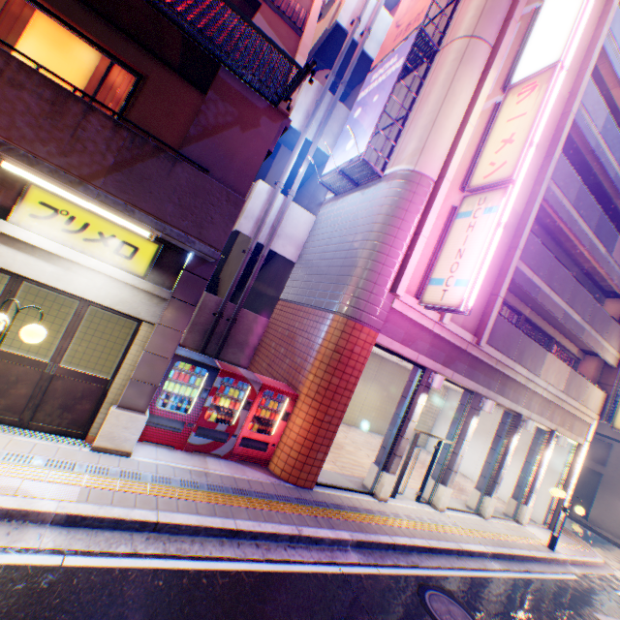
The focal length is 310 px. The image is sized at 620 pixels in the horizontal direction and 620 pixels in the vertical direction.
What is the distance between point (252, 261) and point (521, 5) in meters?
13.0

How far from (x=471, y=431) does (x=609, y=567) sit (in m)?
10.4

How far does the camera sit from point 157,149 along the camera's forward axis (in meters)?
4.98

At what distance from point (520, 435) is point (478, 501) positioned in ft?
22.3

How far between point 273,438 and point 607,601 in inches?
481

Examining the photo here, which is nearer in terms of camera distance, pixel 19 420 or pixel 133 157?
pixel 133 157

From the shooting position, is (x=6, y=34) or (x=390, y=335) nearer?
(x=6, y=34)

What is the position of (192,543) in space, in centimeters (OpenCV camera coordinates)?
(-189, 376, 499)

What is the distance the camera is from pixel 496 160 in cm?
834

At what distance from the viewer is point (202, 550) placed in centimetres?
495

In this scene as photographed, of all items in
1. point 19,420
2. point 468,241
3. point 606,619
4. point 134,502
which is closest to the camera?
point 134,502

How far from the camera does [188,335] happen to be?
11086 mm

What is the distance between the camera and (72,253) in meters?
5.30

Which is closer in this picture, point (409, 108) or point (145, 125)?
point (145, 125)

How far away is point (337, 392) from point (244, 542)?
3.79 metres

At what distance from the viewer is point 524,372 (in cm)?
1159

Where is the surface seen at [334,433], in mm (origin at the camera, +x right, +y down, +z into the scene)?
(656, 3278, 8227)

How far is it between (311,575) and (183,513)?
2.50 m

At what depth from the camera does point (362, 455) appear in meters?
13.0

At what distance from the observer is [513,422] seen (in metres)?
12.4

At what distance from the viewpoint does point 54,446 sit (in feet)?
18.1

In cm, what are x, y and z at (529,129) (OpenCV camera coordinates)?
(556, -458, 786)

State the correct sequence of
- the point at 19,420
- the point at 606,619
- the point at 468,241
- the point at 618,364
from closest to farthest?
the point at 19,420 → the point at 468,241 → the point at 606,619 → the point at 618,364
